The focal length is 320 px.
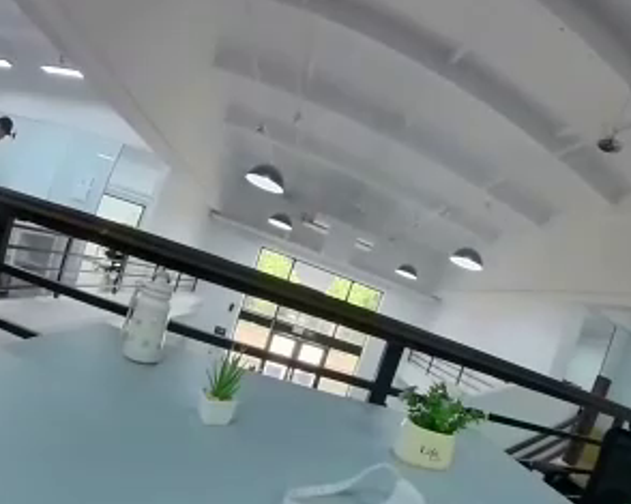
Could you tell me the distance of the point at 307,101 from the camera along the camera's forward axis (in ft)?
15.03

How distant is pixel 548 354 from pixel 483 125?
3.29 m

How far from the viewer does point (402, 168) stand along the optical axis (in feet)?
16.50

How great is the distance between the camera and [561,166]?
3448 millimetres

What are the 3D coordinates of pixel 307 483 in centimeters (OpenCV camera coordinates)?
(-3.0, 30.7, 37.9)

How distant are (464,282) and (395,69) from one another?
12.929 feet

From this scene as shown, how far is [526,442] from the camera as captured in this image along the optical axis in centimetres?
239.4

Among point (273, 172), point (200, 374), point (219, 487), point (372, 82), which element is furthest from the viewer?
point (273, 172)

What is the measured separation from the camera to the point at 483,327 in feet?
16.14

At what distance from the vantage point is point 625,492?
2.072 feet

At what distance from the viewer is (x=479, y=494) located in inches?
16.75

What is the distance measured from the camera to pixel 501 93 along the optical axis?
321.9 cm

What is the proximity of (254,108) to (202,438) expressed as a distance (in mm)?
5254

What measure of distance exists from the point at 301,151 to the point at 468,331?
415.0 centimetres

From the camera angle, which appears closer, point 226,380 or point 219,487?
point 219,487

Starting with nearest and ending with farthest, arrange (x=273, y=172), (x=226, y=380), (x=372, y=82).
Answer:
(x=226, y=380) → (x=372, y=82) → (x=273, y=172)

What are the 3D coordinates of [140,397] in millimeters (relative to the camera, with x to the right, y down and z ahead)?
(-304, 217, 513)

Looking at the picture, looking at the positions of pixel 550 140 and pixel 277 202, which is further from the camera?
pixel 277 202

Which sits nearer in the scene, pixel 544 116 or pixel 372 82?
pixel 544 116

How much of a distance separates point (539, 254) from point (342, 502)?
535.2 cm

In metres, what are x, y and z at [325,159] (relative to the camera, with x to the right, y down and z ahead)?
(0.115, -1.448, 5.411)

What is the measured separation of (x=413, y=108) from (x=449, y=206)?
1997 millimetres

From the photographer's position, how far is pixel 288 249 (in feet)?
22.84
